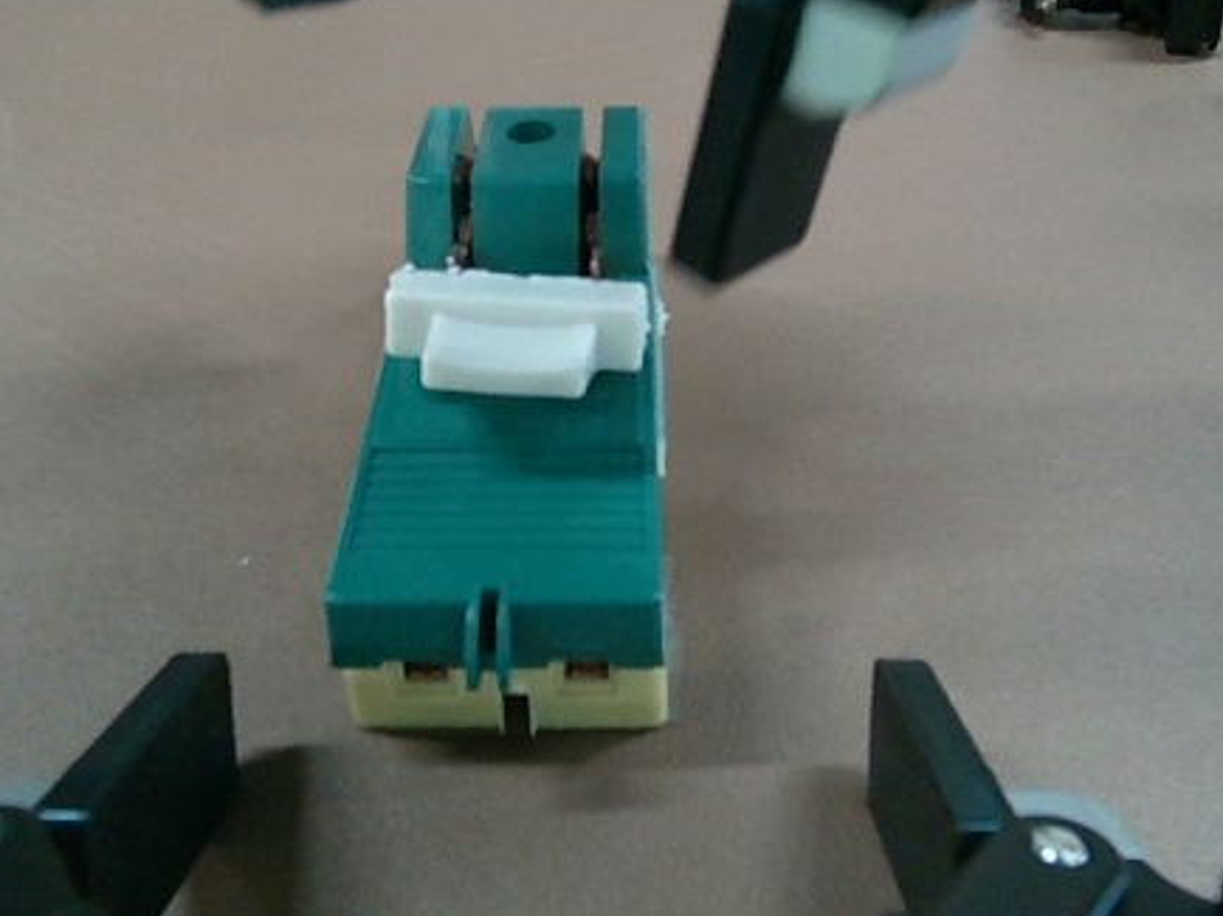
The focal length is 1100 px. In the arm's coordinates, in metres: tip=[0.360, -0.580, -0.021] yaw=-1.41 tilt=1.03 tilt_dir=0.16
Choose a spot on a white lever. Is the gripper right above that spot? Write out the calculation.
White lever: at (519, 328)
Spot straight below the gripper: (548, 726)
Gap right in the picture: about -0.003 m
Gap up in the picture: about 0.029 m
Picture right, in the arm's axes = (cos(yaw), sin(yaw)) = (cos(-1.41), sin(-1.41)) = (0.160, -0.987)
Picture up, in the arm's axes = (-sin(yaw), cos(yaw)) = (0.987, 0.160)
Move = gap right * picture right + gap up * picture up = -0.003 * (0.160, -0.987) + 0.029 * (0.987, 0.160) = (0.028, 0.008) m
Target = tip + move = (0.360, -0.580) + (0.028, 0.008) = (0.388, -0.572) m
Distance to move = sqrt(0.028^2 + 0.008^2) = 0.029 m
Lined up (within 0.02 m)? 0.029 >= 0.02, so no
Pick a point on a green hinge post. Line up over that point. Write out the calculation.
Green hinge post: at (528, 181)
Spot straight below the gripper: (548, 726)
Gap right in the picture: about -0.004 m
Gap up in the picture: about 0.065 m
Picture right, in the arm's axes = (cos(yaw), sin(yaw)) = (cos(-1.41), sin(-1.41)) = (0.160, -0.987)
Picture up, in the arm's axes = (-sin(yaw), cos(yaw)) = (0.987, 0.160)
Move = gap right * picture right + gap up * picture up = -0.004 * (0.160, -0.987) + 0.065 * (0.987, 0.160) = (0.064, 0.014) m
Target = tip + move = (0.360, -0.580) + (0.064, 0.014) = (0.424, -0.566) m
Distance to move = sqrt(0.064^2 + 0.014^2) = 0.066 m
Lined up already (within 0.02 m)? 0.066 >= 0.02, so no
